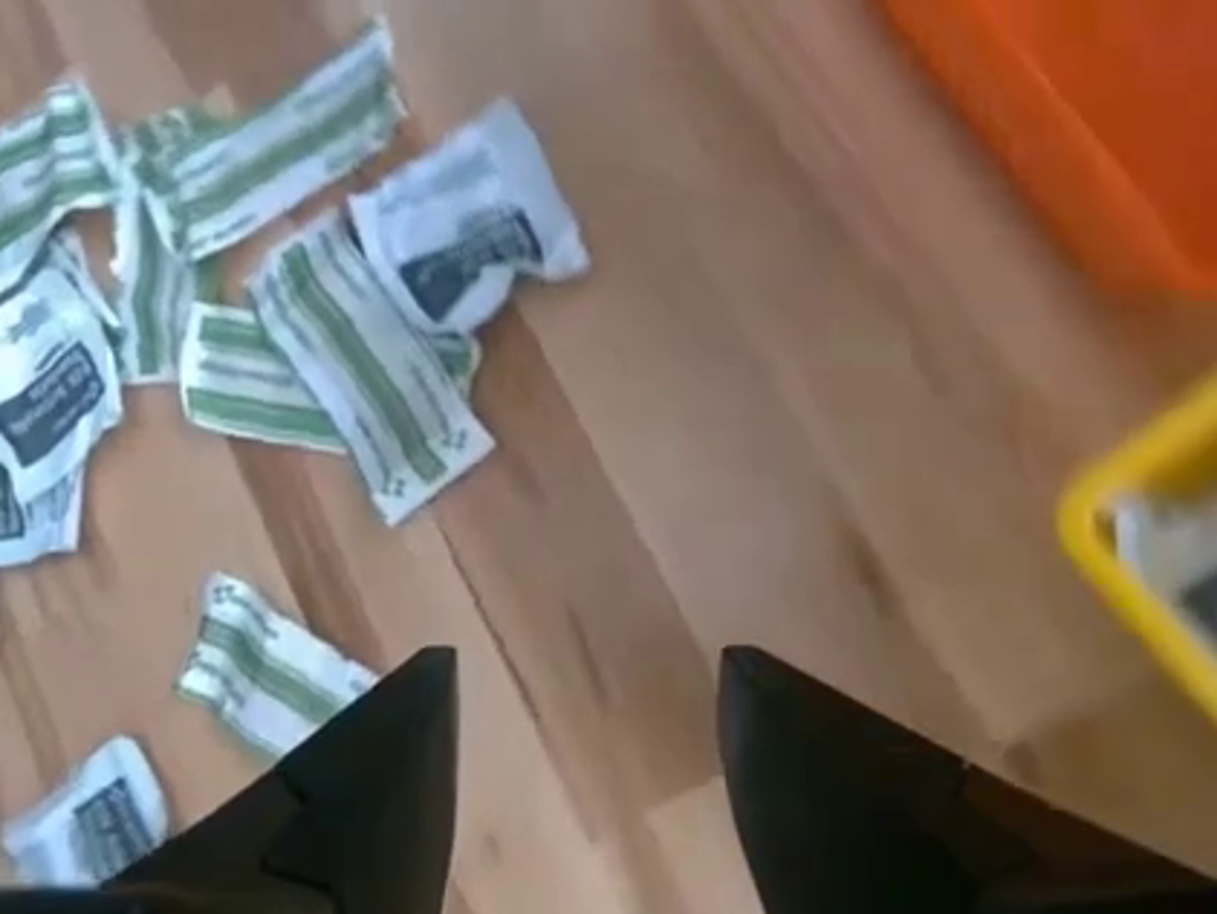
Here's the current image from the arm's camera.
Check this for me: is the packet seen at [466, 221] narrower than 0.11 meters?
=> yes
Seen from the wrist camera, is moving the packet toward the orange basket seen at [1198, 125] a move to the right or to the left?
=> right
